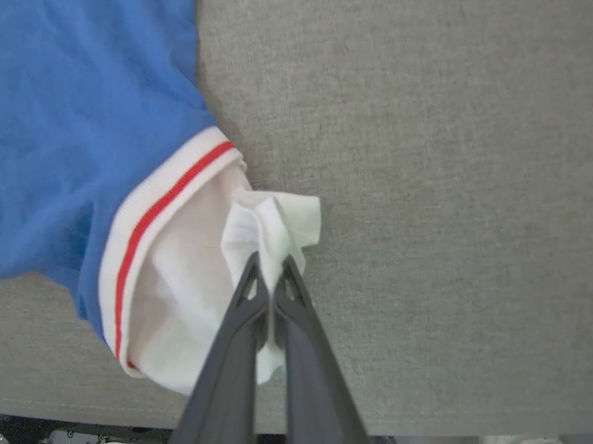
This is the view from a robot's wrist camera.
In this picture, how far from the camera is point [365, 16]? The distance from the camera to point [365, 16] comes out to 14.5 cm.
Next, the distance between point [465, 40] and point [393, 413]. From point [465, 40] to point [393, 413] it is 17.1 cm.
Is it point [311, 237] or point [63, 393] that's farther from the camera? Looking at point [311, 237] and point [63, 393], the one further back is point [63, 393].
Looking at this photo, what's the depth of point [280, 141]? The distance from the camera to point [280, 141] is 14.2 cm.
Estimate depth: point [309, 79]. In this image, the depth of point [309, 79] is roughly 14.3 cm.
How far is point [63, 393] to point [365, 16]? The actual distance between point [63, 393] and point [365, 16] is close to 24.5 cm.
